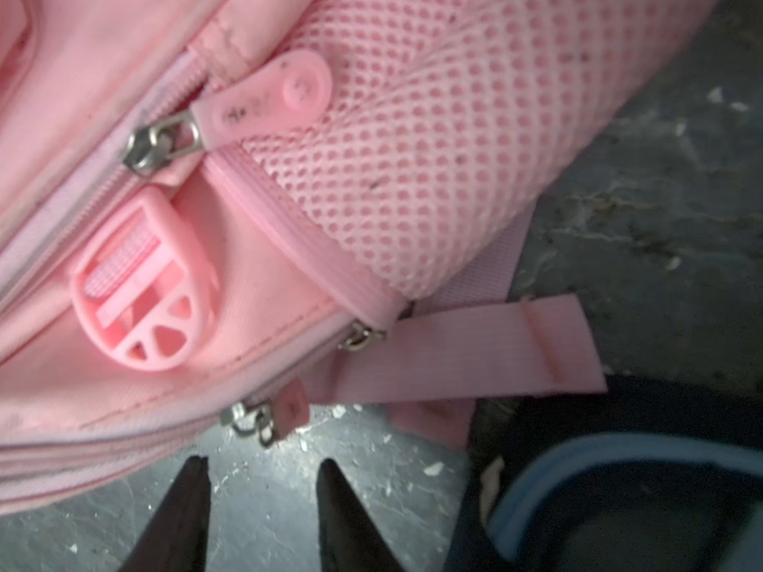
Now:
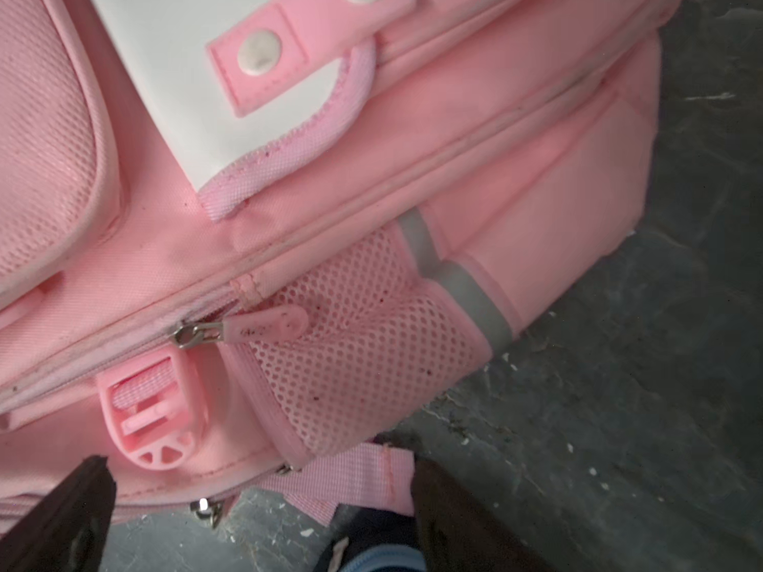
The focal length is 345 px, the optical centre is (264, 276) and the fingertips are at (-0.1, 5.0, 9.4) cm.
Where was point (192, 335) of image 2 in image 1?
[151, 146]
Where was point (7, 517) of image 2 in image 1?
[1, 479]
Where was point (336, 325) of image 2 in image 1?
[383, 82]
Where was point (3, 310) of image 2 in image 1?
out of view
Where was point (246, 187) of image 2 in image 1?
out of view
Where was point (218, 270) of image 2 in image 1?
[164, 31]
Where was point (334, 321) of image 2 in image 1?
[379, 76]
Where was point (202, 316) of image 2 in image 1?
[160, 114]
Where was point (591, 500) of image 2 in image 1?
out of view
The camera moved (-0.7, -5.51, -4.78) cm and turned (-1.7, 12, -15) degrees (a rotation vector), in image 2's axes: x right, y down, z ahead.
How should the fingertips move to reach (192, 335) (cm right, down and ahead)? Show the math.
Match in image 1: (151, 146)
Lens distortion: small
Corrected for the turn = (151, 146) rotated by (1.7, -12, 15) degrees = (107, 85)
Parallax in y = 85 − 335 = -250 px
Pixels from centre = 85 − 276 = -191 px
Depth = (focal length × move down − pixels from centre × move ahead) / parallax = (345 × (-5.51) − (-191) × (-4.78)) / (-250) = (-1900.95 − 912.98) / (-250) = -2813.93 / (-250) = 11.3 cm
Right of the camera = (x − centre x) × depth / focal length = (192 − 264) × 11.3 / 345 = -2.4 cm
Down from the camera = (y − centre y) × depth / focal length = (335 − 276) × 11.3 / 345 = 1.9 cm
Offset = (right, down, depth) − fingertips = (-2.4, 1.9, 11.3) − (-0.1, 5.0, 9.4) = (-2.3, -3.1, 1.9) cm
If I closed now, would that point be between the fingertips? no
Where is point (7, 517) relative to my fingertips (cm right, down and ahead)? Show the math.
Match in image 1: (1, 479)
Lens distortion: small
Corrected for the turn = (1, 479) rotated by (1.7, -12, 15) degrees = (-188, 410)
Parallax in x = -188 − 7 = -195 px
Pixels from centre = -188 − 264 = -452 px
Depth = (focal length × move right − pixels from centre × move ahead) / parallax = (345 × (-0.7) − (-452) × (-4.78)) / (-195) = (-241.5 − 2160.56) / (-195) = -2402.06 / (-195) = 12.3 cm
Right of the camera ≈ -9.1 cm
Down from the camera ≈ 8.1 cm
Offset = (right, down, depth) − fingertips = (-9.1, 8.1, 12.3) − (-0.1, 5.0, 9.4) = (-9.0, 3.1, 2.9) cm
If I closed now, would that point be between the fingertips? no
